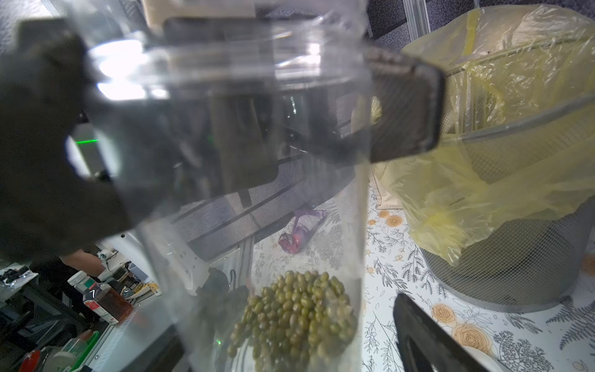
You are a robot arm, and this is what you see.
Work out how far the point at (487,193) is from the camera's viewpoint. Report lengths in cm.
That's 18.0 cm.

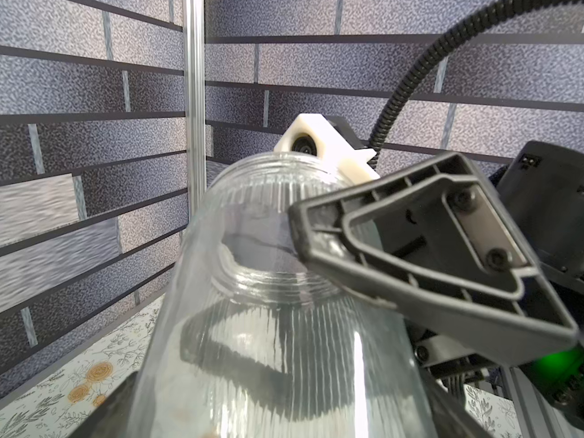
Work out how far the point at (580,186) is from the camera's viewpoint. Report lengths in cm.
That's 15.4 cm.

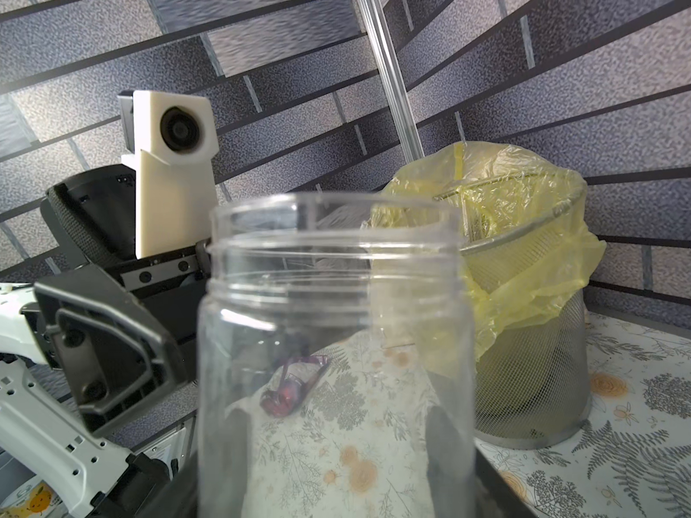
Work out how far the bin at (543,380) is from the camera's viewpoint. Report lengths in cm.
That's 33.3 cm.

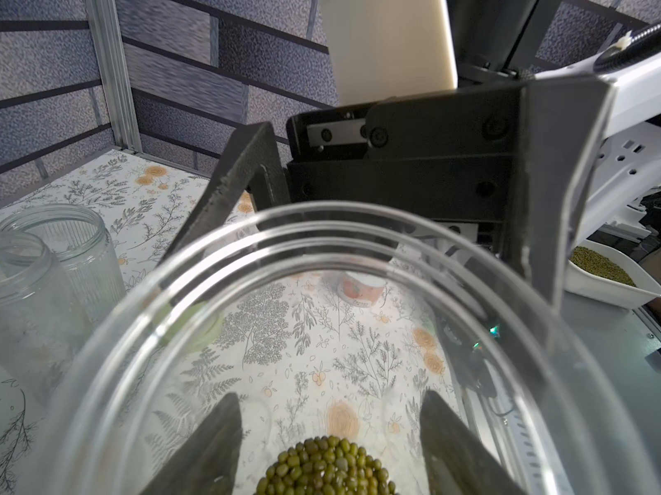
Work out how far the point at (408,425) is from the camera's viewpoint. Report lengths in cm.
That's 32.1 cm.

